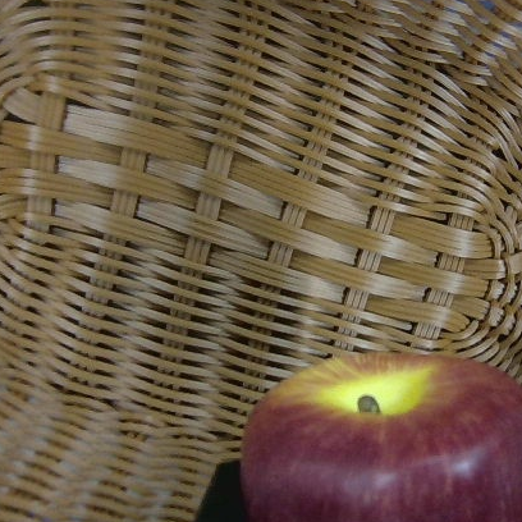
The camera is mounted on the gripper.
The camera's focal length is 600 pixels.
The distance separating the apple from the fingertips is 0.054 m.
